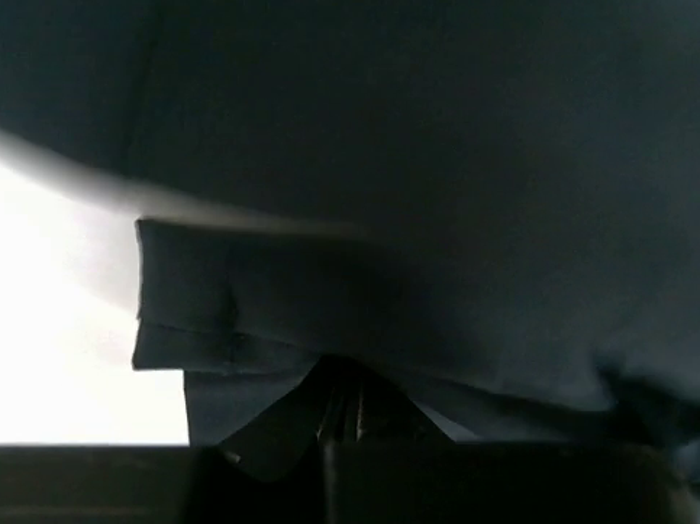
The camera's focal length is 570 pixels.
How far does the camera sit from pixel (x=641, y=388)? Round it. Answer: 13 centimetres
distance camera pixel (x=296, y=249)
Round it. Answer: 10 centimetres
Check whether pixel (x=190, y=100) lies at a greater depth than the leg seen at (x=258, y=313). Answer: no
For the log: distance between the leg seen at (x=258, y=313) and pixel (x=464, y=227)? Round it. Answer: 5 centimetres
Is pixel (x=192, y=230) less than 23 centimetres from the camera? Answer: yes
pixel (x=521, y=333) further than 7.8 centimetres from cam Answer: yes
